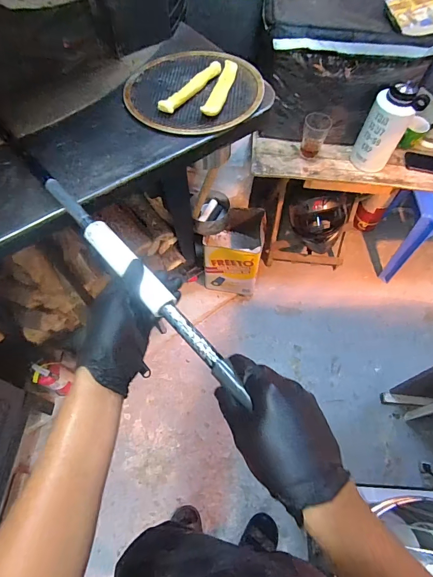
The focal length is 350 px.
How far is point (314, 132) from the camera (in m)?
1.160
